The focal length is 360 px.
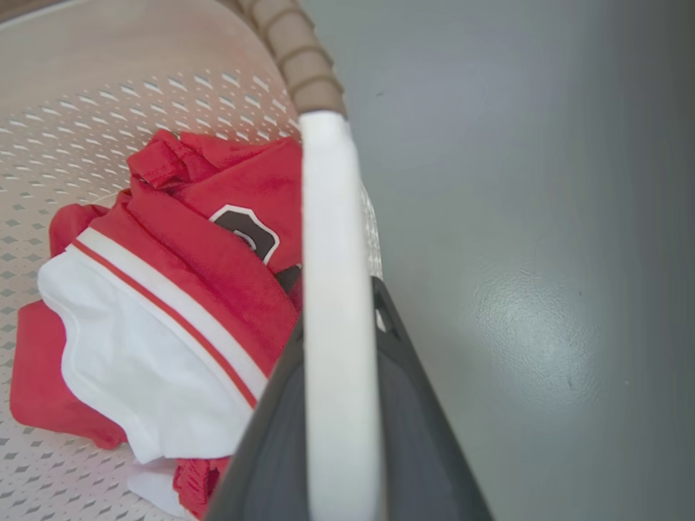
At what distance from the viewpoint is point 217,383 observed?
0.150m

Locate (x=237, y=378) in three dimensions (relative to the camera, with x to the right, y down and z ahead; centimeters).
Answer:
(-4.6, 5.0, 14.6)

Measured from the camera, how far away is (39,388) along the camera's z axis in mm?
192

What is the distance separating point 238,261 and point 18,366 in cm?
16.6

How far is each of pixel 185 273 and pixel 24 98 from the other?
11.2 centimetres

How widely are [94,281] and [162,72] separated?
4.00 inches

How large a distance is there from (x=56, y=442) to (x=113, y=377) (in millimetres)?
93

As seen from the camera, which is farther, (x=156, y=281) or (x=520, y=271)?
(x=520, y=271)

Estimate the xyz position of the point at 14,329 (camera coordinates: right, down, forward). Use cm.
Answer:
(-21.3, 4.4, 20.9)

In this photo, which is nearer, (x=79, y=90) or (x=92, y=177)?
(x=79, y=90)

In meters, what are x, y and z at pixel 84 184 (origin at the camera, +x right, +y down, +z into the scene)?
(-0.164, -0.048, 0.209)

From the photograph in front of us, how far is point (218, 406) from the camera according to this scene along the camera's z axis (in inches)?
5.98

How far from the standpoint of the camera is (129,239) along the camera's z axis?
0.160 meters

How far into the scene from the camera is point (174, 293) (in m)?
0.152

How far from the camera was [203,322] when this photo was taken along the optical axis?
149 millimetres

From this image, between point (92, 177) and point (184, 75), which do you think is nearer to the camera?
point (184, 75)

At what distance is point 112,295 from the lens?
0.160m

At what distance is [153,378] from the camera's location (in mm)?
159

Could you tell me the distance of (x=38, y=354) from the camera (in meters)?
0.195

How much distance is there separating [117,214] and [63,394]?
11.3 cm

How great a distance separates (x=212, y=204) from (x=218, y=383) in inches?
3.21
